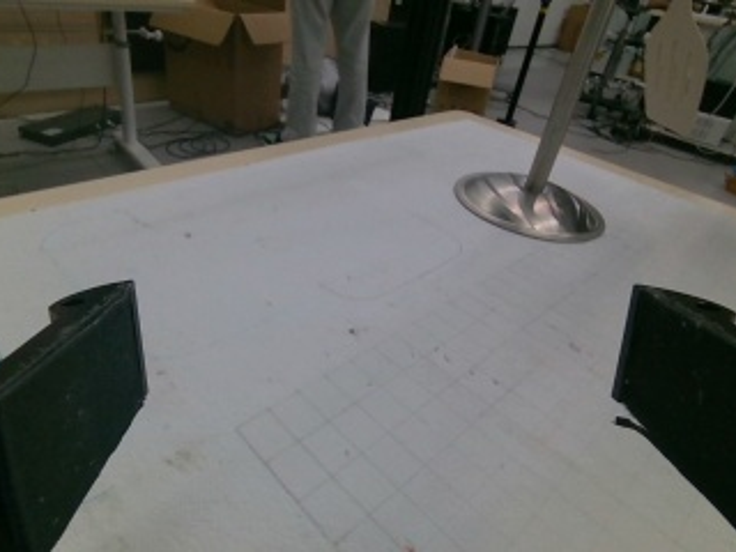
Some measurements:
<question>Give me the difference in range between point <610, 251> and point <387, 396>, the first being farther.</question>
<answer>approx. 7 inches</answer>
<question>What depth does the camera see point <247, 525> at?</question>
<answer>approx. 8 inches</answer>
<question>point <178, 366> further than 4.7 inches from cam</question>
<answer>yes</answer>
<question>Depth check: which is nearer the camera, point <465, 249> or point <100, 265>?</question>
<answer>point <100, 265></answer>
<question>i need the depth for point <491, 428></question>
<answer>approx. 10 inches</answer>
